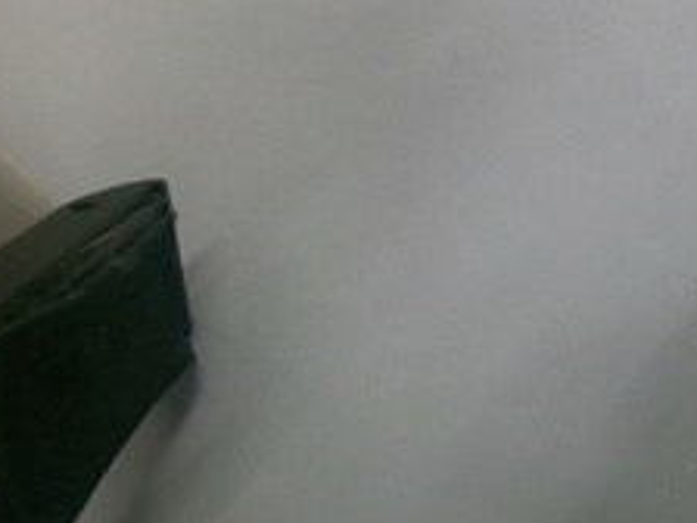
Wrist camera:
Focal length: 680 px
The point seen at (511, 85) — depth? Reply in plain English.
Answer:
4.2 inches.
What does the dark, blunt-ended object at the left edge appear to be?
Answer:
A gripper finger
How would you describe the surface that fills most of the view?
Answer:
It is a plain, pale grey surface with no distinct markings.
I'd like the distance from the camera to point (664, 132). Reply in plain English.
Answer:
Maybe 4.0 inches.
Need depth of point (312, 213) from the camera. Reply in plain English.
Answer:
Depth: 4.1 inches.
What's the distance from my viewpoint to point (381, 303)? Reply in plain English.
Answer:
3.9 inches.
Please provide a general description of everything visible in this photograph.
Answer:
The photograph shows a mostly bare, pale grey surface that is slightly out of focus. A dark, blunt-ended gripper finger enters from the left edge, with a small beige area partly visible behind it. Soft shadows fall beside the finger and towards the lower right corner.
